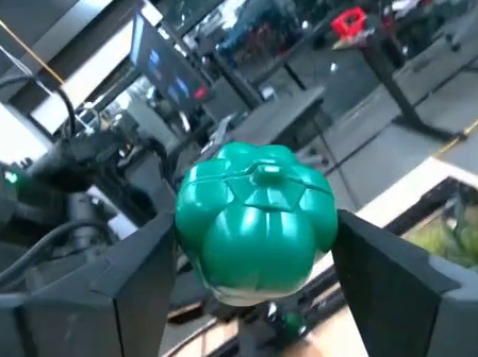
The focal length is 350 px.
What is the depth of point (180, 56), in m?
1.008
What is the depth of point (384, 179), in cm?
224.0
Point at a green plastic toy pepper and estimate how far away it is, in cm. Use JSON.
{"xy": [256, 199], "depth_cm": 9.1}
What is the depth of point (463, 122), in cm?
217.6
